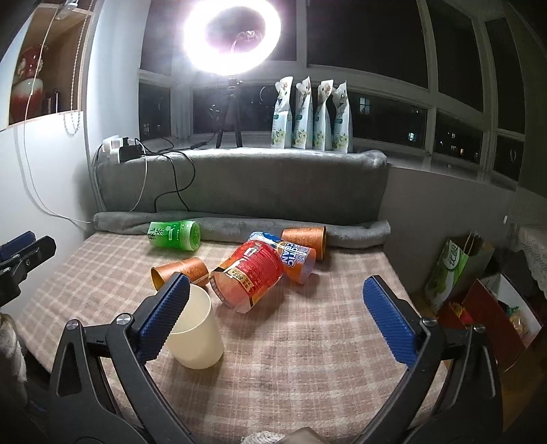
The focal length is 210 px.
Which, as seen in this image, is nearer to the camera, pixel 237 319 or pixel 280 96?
pixel 237 319

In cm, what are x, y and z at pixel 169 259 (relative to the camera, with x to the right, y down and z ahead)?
(-22.8, 9.3, 40.8)

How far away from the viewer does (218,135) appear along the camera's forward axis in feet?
1.715

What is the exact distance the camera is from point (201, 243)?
466mm

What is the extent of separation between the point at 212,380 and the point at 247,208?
0.374 meters

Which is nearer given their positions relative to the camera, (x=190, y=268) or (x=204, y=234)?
(x=190, y=268)

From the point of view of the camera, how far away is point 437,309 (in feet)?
1.555

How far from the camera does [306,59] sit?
0.926 metres

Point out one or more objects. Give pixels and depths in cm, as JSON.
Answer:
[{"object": "red cup", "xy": [251, 275], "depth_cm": 27.7}, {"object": "blue-printed cup", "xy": [291, 256], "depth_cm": 34.0}, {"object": "checked table cloth", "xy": [291, 342], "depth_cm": 24.5}, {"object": "cream cup", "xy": [196, 333], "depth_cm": 17.3}]

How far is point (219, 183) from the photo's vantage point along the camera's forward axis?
47.3 centimetres

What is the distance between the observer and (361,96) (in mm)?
1021

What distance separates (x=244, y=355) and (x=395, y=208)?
0.465m

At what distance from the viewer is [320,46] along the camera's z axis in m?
0.891

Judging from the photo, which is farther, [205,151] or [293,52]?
[293,52]

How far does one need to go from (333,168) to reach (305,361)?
1.235 feet

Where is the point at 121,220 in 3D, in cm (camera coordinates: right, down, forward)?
(-42.5, 1.1, 47.5)

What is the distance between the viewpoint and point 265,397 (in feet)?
0.564

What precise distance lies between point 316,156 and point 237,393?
44.7 cm
